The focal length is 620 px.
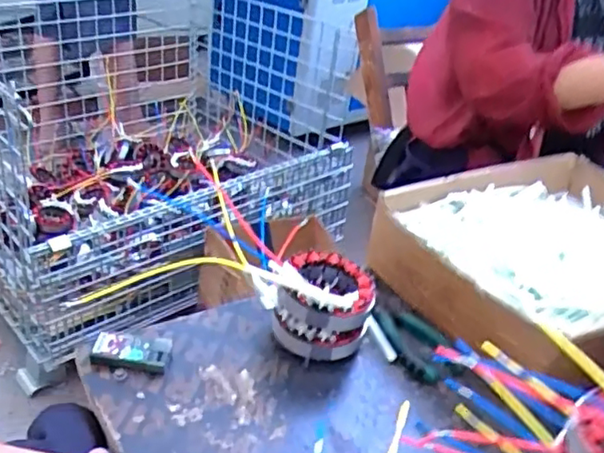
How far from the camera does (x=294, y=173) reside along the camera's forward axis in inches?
54.40

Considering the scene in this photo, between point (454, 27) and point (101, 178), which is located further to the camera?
point (101, 178)

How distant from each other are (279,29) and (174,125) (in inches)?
19.68

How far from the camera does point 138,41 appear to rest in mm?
1646

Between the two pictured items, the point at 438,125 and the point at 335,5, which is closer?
the point at 438,125

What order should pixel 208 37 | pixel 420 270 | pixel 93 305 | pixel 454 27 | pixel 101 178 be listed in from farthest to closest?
pixel 208 37 > pixel 101 178 > pixel 93 305 > pixel 454 27 > pixel 420 270

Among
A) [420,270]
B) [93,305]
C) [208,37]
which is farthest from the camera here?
[208,37]

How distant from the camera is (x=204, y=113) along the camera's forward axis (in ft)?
5.98

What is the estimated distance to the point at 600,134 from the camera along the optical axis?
1112 millimetres

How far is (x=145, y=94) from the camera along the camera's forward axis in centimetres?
173.2

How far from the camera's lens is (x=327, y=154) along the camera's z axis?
56.04 inches

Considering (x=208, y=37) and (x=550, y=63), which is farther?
(x=208, y=37)

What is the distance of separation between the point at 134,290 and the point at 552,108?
0.77 meters

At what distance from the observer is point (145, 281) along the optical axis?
46.60 inches

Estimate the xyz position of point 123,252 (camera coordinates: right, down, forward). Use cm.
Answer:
(-33.4, 4.9, 113.7)

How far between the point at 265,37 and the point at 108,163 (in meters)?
0.50

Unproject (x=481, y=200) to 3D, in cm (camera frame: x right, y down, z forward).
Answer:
(19.4, -2.8, 70.4)

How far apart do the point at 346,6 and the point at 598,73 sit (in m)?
1.27

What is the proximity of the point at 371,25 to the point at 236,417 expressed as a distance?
88.6 cm

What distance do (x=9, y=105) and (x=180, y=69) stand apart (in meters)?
0.62

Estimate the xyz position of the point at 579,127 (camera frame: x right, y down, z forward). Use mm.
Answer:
(369, -132, 882)

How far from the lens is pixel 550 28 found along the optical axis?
0.92 meters

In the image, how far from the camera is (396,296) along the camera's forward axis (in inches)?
25.36
